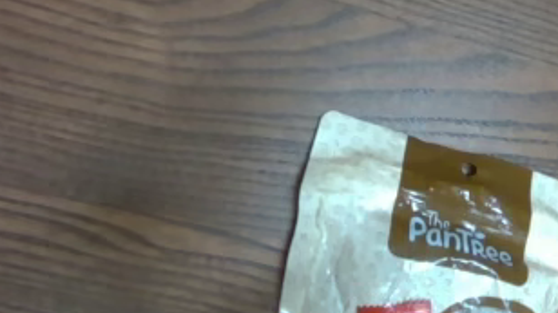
**What depth would a depth sensor at the camera report for the point at (x=234, y=189)? Measure in centimeters.**
28.6 centimetres

**Range to the point at (x=415, y=53)? Measure in centimeters.**
29.2 centimetres

**What's the distance to the point at (x=535, y=13) from the camera position? Measure in centimeters.**
29.6 centimetres

**Tell me how far it is between the point at (x=82, y=178) and the point at (x=196, y=104). Measure in centimeters.**
6.0 centimetres

**Estimate how far from the lens the point at (x=509, y=145) is. Measure in centimeters.**
29.1 centimetres

**I'm wondering how far the point at (x=234, y=189) is from the point at (x=415, y=53). Measure in centimeters.**
11.2 centimetres

**Give me the depth of the point at (x=169, y=218). Measure in centimeters.**
28.5 centimetres

